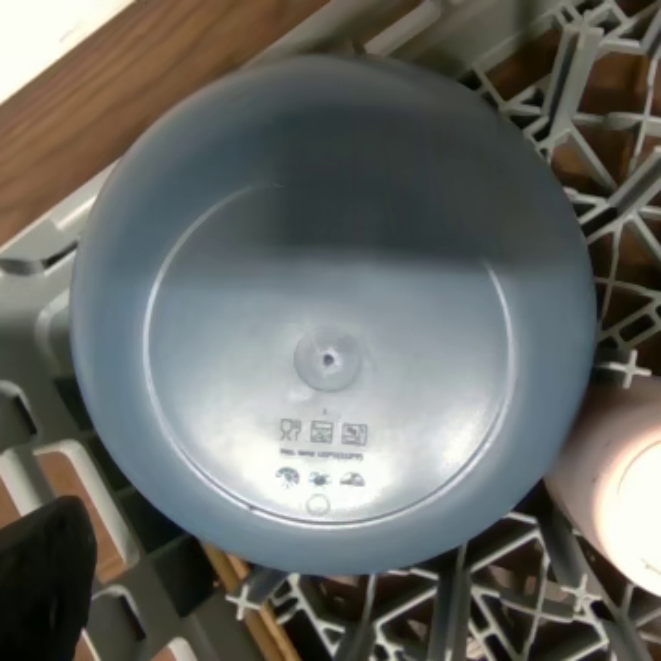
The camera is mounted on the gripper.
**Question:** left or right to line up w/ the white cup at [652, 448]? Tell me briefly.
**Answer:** The white cup at [652, 448]? right.

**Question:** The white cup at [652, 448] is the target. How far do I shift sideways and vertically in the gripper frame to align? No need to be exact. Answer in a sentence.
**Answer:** You'd move 0.08 meters right and 0.04 meters down.

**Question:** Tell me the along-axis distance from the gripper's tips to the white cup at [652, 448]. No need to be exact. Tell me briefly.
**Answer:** 0.08 meters forward.

